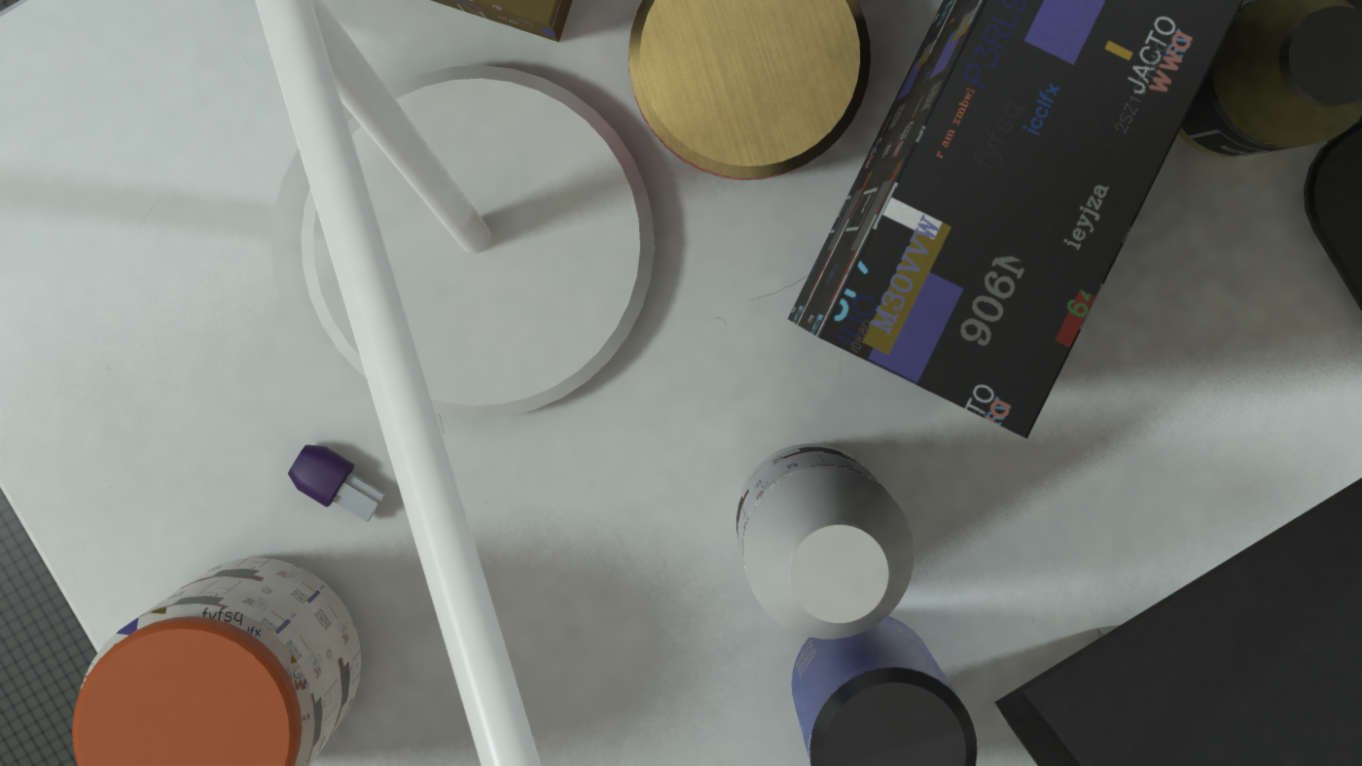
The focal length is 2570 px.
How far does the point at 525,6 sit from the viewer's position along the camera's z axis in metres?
0.861

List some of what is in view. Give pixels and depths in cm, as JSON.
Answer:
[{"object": "jar", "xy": [223, 674], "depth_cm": 79.4}, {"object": "bottle", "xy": [1280, 80], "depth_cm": 80.1}]

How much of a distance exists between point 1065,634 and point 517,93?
0.280 m

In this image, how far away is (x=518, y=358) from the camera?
0.919m

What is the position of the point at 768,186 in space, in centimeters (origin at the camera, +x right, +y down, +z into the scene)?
(3.2, -7.2, 93.5)

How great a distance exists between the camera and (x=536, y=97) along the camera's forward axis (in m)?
0.915

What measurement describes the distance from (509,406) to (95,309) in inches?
6.14

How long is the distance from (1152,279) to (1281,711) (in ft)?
1.112

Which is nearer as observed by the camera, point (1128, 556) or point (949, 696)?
point (949, 696)

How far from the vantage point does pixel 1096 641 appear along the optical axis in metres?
0.797

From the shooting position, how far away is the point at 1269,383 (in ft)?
3.081

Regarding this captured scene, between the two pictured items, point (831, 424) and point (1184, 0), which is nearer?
point (1184, 0)

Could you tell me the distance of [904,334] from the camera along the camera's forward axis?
73.3 centimetres

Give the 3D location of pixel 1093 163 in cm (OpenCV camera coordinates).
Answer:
(11.7, -6.2, 73.1)

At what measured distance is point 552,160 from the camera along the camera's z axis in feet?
3.005

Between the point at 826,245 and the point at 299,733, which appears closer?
the point at 299,733

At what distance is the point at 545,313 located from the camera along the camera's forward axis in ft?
3.014

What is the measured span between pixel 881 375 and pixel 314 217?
0.697ft
